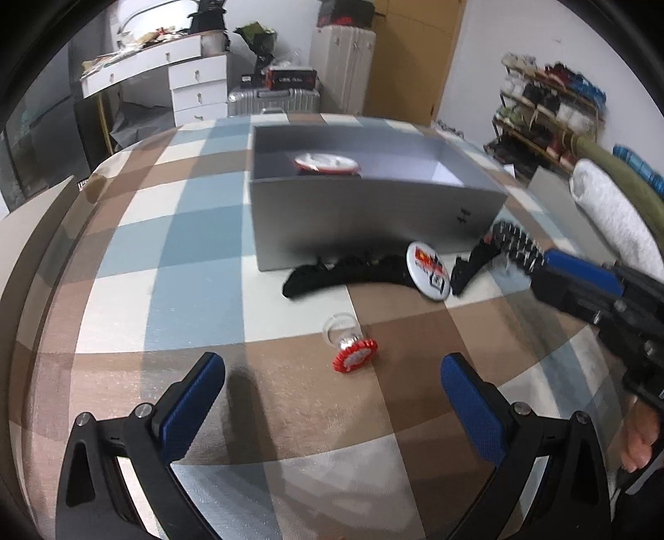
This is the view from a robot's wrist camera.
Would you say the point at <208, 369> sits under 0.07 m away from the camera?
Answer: No
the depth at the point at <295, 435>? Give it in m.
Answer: Roughly 0.102 m from the viewpoint.
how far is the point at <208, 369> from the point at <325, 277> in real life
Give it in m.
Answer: Just about 0.084 m.
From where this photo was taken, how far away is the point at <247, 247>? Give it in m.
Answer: Estimated at 0.170 m.
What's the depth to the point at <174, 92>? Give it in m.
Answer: I'd say 0.915 m.
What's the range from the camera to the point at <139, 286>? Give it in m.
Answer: Around 0.136 m.
